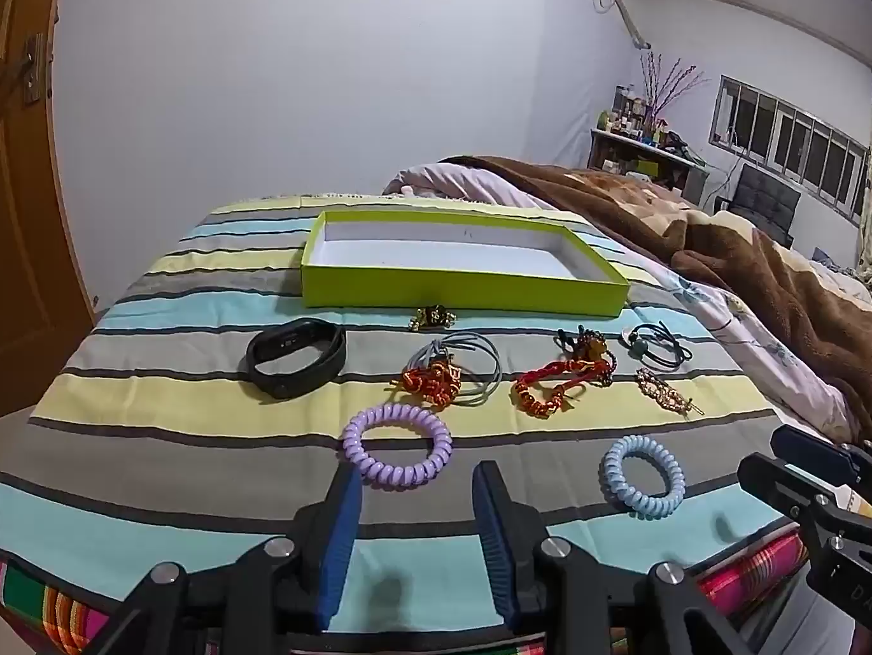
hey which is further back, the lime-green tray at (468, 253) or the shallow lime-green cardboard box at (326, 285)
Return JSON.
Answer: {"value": "lime-green tray"}
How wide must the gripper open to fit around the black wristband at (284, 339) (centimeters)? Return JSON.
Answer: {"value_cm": 6.5}
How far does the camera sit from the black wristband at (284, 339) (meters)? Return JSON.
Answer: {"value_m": 0.243}
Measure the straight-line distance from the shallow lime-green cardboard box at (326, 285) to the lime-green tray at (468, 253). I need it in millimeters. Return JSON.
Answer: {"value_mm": 176}
